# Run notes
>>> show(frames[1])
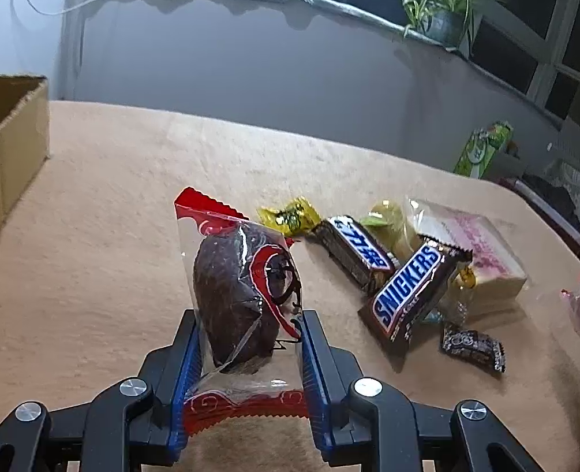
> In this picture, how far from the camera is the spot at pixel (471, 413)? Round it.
7 cm
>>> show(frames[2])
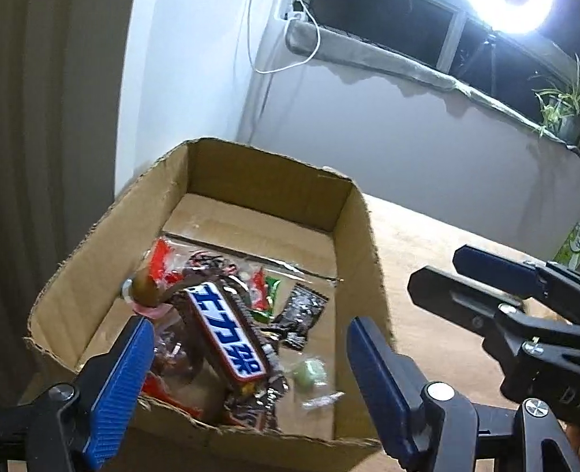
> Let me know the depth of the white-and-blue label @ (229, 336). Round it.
16 cm
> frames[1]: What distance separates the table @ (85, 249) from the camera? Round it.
17 cm
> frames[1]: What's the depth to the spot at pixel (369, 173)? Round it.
38 cm
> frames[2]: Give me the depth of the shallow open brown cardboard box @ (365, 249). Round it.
26 cm
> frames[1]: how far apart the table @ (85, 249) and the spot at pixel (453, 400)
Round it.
22 cm
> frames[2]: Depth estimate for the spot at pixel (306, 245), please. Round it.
33 cm
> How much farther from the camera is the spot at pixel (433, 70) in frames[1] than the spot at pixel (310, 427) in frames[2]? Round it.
64 cm
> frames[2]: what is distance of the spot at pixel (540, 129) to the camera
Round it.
75 cm
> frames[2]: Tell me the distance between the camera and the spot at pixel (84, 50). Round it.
16 cm
